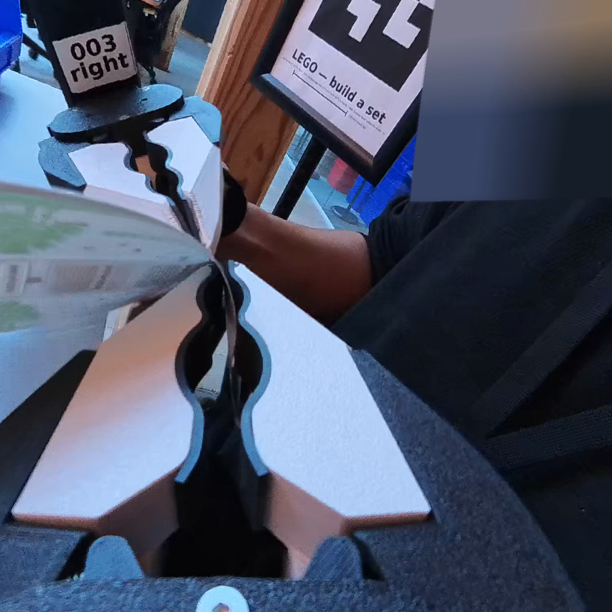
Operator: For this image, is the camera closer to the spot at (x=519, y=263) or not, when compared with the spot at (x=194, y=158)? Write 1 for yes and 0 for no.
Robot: 0
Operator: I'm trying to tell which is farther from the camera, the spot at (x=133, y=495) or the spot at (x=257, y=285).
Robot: the spot at (x=257, y=285)
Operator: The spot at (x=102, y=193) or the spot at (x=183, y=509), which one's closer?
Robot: the spot at (x=183, y=509)
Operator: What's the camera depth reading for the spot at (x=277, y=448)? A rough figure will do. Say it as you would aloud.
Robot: seven centimetres
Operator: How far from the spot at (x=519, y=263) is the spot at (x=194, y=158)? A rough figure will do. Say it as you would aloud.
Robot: eighteen centimetres
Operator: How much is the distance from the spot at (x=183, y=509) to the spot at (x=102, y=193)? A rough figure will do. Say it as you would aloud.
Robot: fourteen centimetres
